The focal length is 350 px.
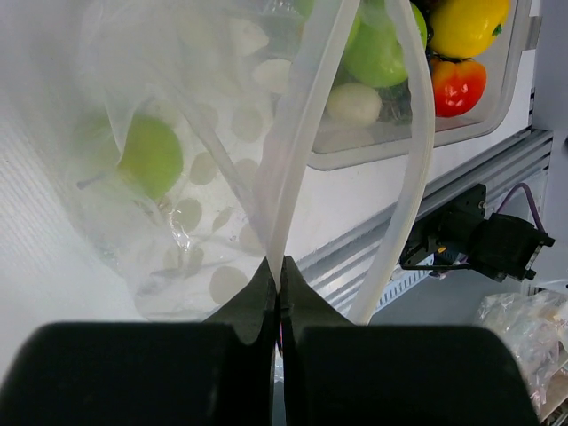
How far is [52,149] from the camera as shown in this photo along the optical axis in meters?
0.28

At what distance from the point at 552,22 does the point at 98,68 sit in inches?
25.57

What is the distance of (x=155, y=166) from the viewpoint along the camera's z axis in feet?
1.04

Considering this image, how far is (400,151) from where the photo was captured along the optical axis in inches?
13.82

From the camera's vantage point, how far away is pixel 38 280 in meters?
0.30

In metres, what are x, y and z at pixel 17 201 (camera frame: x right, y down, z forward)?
(-0.217, -0.012, 0.277)

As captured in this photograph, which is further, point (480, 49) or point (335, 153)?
point (480, 49)

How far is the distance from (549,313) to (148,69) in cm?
90.5

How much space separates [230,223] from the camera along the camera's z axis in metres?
0.38

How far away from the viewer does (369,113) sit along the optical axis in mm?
365

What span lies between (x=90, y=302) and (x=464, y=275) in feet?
2.05

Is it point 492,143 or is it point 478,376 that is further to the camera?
point 492,143

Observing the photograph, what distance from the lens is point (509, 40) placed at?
15.04 inches

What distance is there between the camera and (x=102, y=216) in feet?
1.02

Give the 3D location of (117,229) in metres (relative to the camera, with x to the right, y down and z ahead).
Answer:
(-0.157, 0.012, 0.321)

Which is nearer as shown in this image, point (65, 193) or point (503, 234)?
point (65, 193)

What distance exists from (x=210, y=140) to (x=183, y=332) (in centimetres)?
32.5

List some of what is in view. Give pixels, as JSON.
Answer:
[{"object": "zipper", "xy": [297, 133]}]
